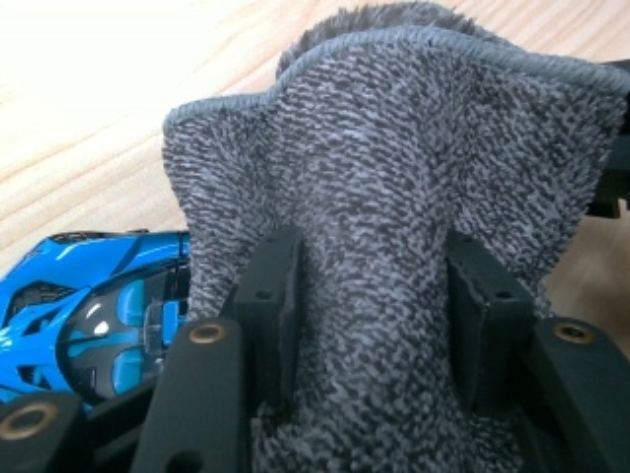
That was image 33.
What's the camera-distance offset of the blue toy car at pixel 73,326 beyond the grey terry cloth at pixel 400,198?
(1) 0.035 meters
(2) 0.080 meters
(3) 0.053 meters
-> (1)
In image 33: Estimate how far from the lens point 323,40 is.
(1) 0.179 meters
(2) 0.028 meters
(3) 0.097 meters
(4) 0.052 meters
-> (3)
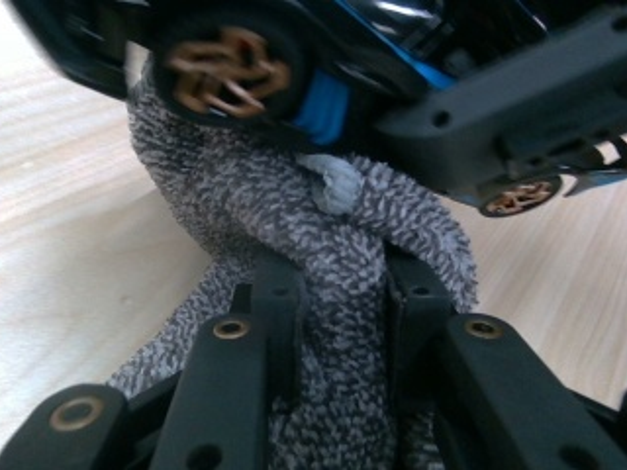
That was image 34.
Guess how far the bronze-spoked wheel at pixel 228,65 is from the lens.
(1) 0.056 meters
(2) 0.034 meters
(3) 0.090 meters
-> (1)
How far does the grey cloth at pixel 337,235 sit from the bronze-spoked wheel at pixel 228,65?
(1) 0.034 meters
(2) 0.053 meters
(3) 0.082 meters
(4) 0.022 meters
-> (1)
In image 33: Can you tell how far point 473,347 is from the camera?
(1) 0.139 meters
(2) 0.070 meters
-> (2)
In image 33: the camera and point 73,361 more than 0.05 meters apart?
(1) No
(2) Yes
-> (2)
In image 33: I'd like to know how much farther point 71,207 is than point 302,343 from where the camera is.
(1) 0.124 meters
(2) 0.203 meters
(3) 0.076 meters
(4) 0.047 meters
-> (3)
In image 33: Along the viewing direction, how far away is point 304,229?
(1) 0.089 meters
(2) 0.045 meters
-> (1)
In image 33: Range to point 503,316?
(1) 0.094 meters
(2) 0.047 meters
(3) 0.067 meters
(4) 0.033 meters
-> (3)
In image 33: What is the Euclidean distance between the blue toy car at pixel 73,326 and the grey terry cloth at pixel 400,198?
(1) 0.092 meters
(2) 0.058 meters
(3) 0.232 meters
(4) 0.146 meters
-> (1)
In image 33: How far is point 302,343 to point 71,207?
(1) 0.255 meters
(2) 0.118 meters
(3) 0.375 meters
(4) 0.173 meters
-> (2)
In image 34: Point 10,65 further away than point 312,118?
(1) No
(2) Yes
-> (2)
